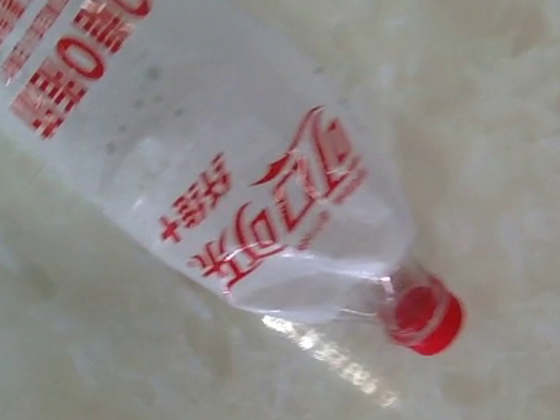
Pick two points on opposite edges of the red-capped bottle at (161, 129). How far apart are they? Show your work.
Actual span ≈ 7.0 cm
Edge pixels: (102, 209), (245, 16)
Apparent span = √((245 − 102)² + (209 − 16)²) = 240 px
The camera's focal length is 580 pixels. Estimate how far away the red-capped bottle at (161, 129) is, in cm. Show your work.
Distance = focal length × actual span ÷ apparent span = 580 × 7.0 ÷ 240 = 16.9 cm
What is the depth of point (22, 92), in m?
0.150
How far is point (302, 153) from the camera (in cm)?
16.7
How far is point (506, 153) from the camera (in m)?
0.250
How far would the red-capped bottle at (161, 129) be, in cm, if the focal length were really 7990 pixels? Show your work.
Distance = focal length × actual span ÷ apparent span = 7990 × 7.0 ÷ 240 = 233.0 cm
